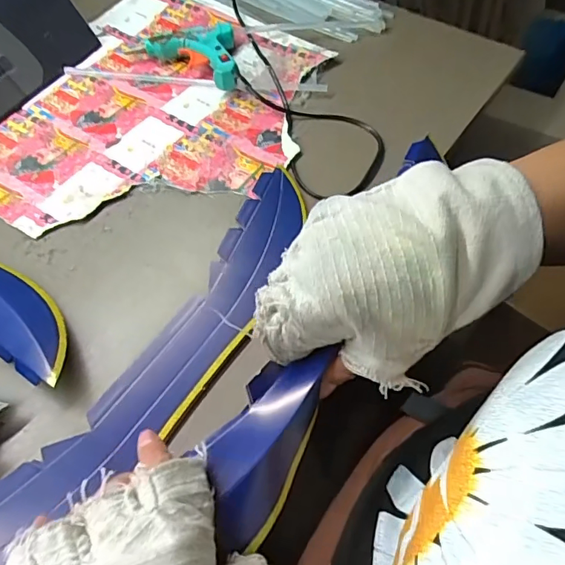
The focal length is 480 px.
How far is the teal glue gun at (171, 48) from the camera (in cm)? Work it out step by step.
Edge pixels: (143, 47), (234, 47)
Physical span ≈ 10.4 cm
Span in pixels = 234 - 143 = 91 px
Distance from the camera = focal length × physical span / span in pixels = 480 × 10.4 / 91 = 54.9 cm
